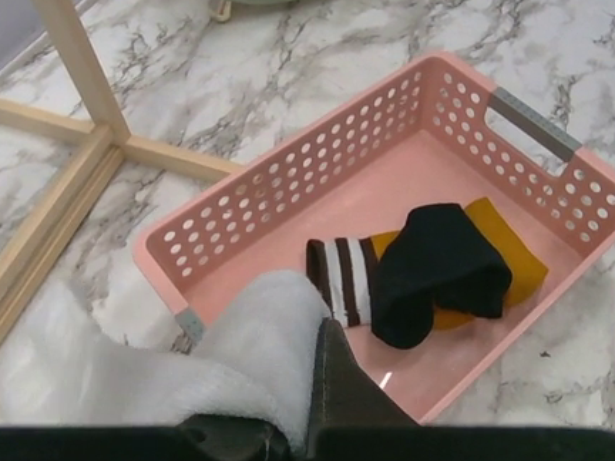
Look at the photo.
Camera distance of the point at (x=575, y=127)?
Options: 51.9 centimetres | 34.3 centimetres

51.9 centimetres

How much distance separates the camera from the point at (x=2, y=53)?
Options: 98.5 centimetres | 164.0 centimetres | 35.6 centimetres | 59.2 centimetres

59.2 centimetres

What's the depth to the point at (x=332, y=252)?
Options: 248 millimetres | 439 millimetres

439 millimetres

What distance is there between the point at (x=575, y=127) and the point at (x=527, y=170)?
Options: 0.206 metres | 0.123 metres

0.123 metres

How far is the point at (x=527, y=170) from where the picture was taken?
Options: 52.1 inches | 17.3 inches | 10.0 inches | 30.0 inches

17.3 inches

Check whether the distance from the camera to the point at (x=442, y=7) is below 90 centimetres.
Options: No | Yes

Yes

